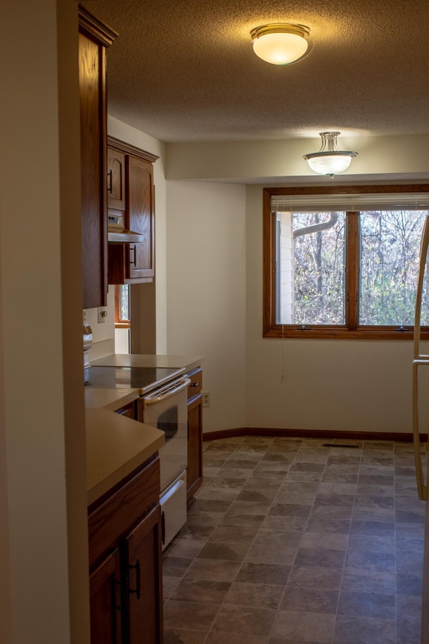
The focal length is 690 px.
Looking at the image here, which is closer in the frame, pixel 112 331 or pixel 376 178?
pixel 112 331

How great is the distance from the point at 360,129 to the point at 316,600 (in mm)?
3280

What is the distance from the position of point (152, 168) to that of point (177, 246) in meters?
1.16

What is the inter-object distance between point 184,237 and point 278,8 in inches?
125

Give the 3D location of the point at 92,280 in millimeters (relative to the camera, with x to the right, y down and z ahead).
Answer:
(-412, -141, 2334)

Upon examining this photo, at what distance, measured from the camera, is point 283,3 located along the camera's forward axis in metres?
2.59

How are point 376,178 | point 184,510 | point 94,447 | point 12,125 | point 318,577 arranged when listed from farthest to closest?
point 376,178, point 184,510, point 318,577, point 94,447, point 12,125

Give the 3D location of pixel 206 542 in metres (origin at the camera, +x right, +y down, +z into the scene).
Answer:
(-0.04, 1.20, 3.78)

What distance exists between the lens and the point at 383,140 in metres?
5.31

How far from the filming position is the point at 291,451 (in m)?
5.66

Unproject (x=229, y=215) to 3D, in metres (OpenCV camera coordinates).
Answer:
(0.13, -0.92, 5.99)

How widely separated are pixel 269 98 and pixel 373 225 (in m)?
2.24

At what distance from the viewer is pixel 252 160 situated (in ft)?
18.0

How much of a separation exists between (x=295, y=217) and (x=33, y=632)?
4988 millimetres

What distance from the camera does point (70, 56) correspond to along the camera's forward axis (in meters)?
1.41

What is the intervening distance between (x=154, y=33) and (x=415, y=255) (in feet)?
11.9

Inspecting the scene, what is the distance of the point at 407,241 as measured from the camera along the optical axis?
5906mm

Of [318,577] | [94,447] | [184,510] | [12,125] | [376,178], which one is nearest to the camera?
[12,125]

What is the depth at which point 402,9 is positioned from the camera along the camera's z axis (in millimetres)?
2639

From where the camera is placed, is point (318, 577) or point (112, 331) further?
point (112, 331)

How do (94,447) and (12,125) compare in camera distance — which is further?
(94,447)

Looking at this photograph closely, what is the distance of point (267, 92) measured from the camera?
386 centimetres

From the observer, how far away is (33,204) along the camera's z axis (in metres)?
1.36
